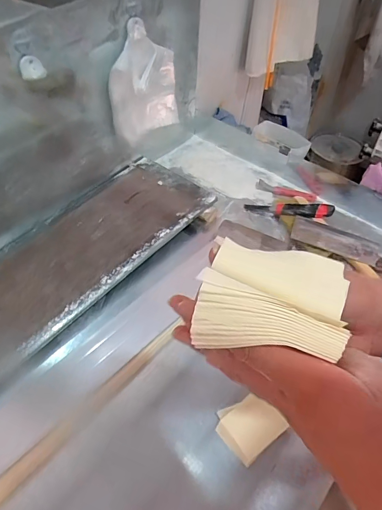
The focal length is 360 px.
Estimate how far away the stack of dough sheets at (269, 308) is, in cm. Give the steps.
Edges: (191, 318), (350, 335)
Actual span: about 10.6 cm
Apparent span = sqrt((350 - 191)^2 + (335 - 318)^2) = 160 px
Depth = focal length * actual span / apparent span = 360 * 10.6 / 160 = 23.9 cm
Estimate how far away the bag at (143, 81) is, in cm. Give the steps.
Edges: (130, 18), (139, 139)
Actual span: about 28.9 cm
Apparent span = sqrt((139 - 130)^2 + (139 - 18)^2) = 121 px
Depth = focal length * actual span / apparent span = 360 * 28.9 / 121 = 86.0 cm
